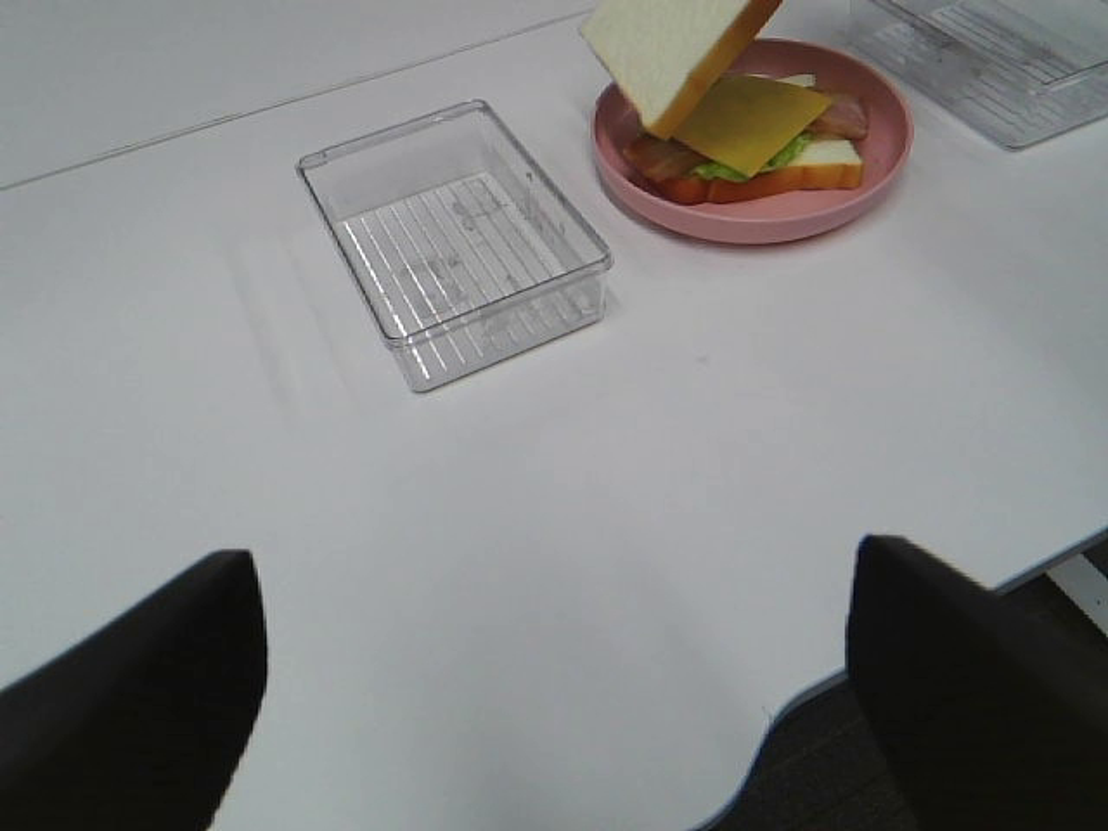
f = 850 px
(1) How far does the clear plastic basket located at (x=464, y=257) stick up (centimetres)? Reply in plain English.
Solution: The clear plastic basket located at (x=464, y=257) stands 4.6 cm high.
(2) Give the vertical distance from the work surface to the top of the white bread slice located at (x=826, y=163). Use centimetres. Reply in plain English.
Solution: The top of the white bread slice located at (x=826, y=163) is 2.6 cm above the work surface.
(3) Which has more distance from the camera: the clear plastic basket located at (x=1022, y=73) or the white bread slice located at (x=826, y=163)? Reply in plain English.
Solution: Between the white bread slice located at (x=826, y=163) and the clear plastic basket located at (x=1022, y=73), the more distant from the lens is the clear plastic basket.
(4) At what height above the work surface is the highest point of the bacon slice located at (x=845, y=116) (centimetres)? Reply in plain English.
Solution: The top of the bacon slice located at (x=845, y=116) is 3.1 cm above the work surface.
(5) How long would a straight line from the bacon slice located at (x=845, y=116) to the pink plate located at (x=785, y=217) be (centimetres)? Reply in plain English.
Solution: Measured in 3D, the distance from the bacon slice located at (x=845, y=116) to the pink plate located at (x=785, y=217) is 10.8 cm.
